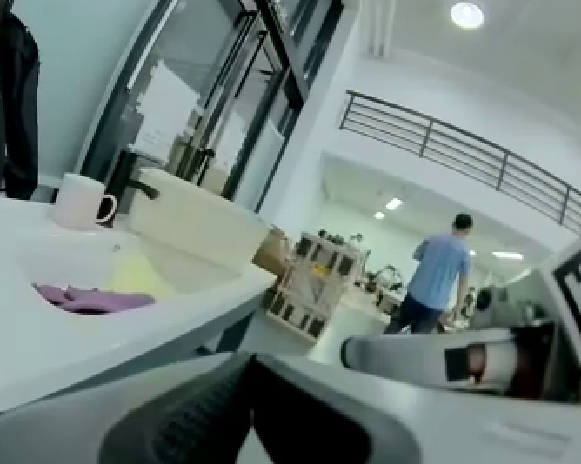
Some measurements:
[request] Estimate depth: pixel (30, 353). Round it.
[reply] roughly 12 cm
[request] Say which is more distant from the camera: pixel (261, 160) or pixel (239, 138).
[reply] pixel (261, 160)
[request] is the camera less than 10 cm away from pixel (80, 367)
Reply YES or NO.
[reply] NO
